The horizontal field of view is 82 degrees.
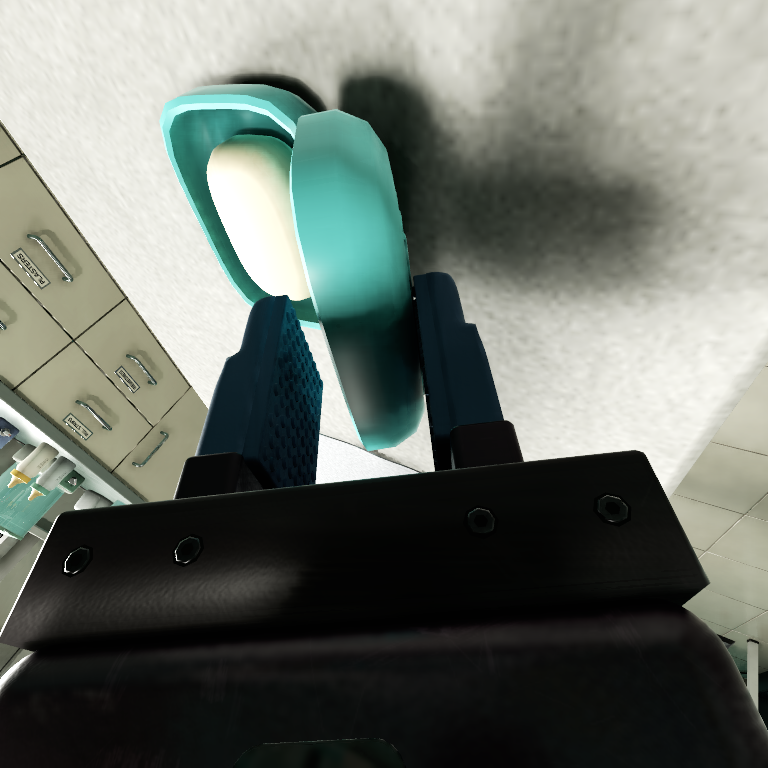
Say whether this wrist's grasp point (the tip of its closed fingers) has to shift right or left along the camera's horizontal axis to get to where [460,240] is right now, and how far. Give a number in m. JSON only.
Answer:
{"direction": "right", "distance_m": 0.036}

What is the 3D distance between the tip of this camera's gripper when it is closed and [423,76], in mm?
81

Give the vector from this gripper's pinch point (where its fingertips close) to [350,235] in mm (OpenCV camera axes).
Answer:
(-1, -17, -38)

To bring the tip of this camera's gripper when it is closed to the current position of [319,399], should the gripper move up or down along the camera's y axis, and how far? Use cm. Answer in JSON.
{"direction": "down", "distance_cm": 1.9}

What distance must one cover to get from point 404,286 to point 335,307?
0.02 m

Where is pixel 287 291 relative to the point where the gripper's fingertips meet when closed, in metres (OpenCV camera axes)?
(-0.037, -0.027, 0.065)

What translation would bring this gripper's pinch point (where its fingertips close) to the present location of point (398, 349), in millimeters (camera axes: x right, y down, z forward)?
(10, 5, -16)

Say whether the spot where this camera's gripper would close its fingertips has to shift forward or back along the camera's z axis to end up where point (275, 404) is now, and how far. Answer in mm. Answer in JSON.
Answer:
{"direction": "back", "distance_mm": 34}

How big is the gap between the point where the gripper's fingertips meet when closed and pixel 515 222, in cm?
7.1

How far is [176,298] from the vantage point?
29.5 centimetres

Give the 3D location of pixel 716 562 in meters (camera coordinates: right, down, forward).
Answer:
(1.331, 0.714, 1.759)

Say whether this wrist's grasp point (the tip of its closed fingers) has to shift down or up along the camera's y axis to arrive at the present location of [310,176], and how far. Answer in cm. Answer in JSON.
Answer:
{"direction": "up", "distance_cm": 3.0}

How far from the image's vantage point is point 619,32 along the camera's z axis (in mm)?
107

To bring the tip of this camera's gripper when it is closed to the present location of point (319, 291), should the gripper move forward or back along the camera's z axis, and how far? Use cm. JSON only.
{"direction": "back", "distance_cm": 3.3}

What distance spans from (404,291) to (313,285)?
23 mm

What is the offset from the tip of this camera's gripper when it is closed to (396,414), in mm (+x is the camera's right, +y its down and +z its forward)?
(10, 23, 2)

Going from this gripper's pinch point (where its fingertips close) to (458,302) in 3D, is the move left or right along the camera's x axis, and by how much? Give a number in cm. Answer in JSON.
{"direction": "right", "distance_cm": 2.4}

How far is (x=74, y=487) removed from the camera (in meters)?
1.47

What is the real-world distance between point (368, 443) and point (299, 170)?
0.08m

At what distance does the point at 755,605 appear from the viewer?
6.114 ft
